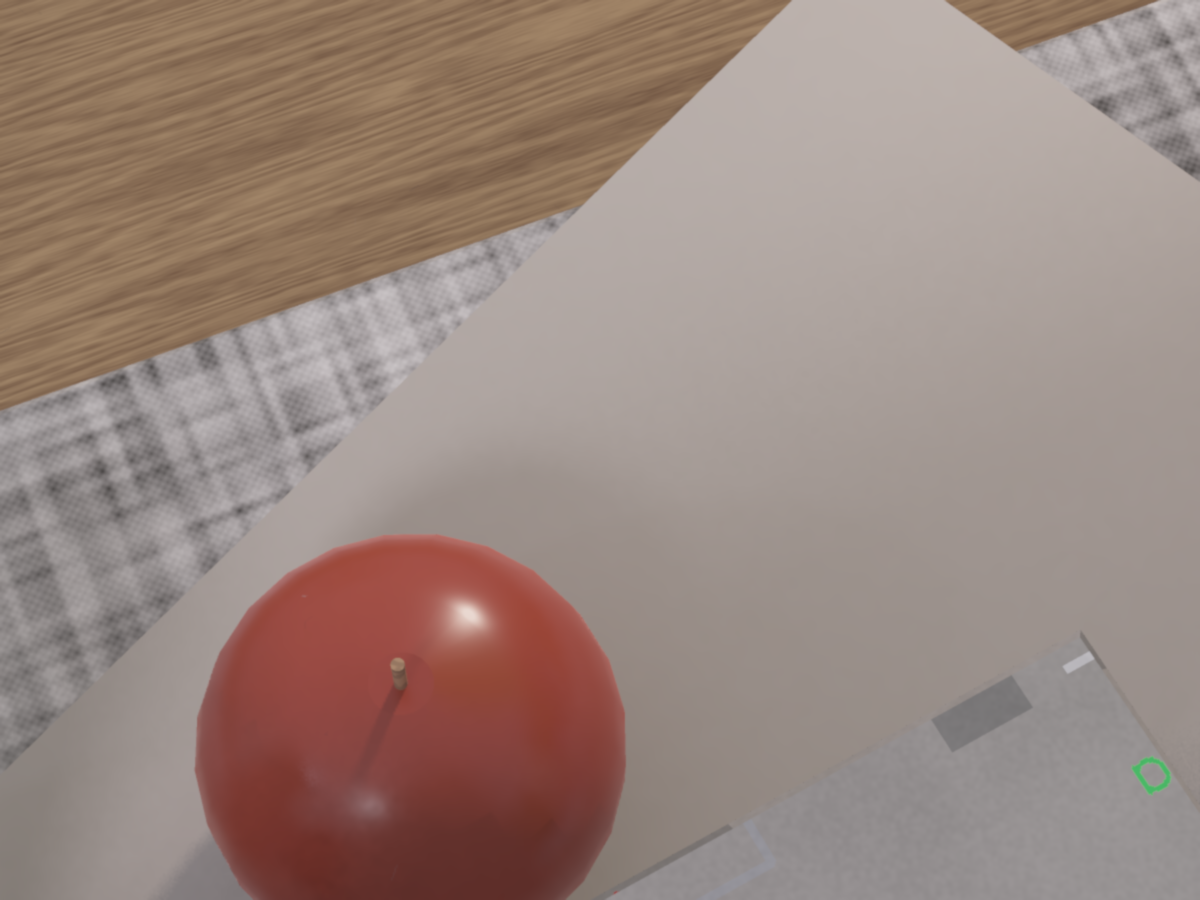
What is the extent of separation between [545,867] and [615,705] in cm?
3.5

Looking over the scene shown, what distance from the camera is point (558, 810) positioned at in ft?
1.53

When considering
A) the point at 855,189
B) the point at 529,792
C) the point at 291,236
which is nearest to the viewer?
the point at 529,792

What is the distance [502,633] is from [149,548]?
0.386ft

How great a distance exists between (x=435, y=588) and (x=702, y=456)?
0.359ft

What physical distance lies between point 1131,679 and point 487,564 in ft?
0.50

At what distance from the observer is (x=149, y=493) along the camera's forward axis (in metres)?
0.56

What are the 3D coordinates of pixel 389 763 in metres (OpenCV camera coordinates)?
(-0.038, 0.056, 0.456)

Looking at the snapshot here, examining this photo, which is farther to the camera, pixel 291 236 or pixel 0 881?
pixel 291 236

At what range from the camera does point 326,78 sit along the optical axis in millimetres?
1443

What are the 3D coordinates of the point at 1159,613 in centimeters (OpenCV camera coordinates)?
(12.2, 3.6, 55.1)

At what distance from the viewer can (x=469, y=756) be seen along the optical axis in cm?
45.7

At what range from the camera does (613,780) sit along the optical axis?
0.48 metres

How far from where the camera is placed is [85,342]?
1372 millimetres

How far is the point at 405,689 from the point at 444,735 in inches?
0.44

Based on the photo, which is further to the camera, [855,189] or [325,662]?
[855,189]

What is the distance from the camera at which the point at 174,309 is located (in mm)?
1381

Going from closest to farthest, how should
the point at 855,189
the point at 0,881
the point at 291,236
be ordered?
the point at 0,881 → the point at 855,189 → the point at 291,236

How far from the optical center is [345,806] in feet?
1.50

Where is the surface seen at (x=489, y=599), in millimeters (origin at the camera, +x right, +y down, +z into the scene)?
(-21, 28, 474)

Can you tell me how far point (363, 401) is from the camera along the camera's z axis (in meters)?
0.57

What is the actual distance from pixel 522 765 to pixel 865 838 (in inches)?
9.00

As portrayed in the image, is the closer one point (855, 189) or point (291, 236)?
point (855, 189)
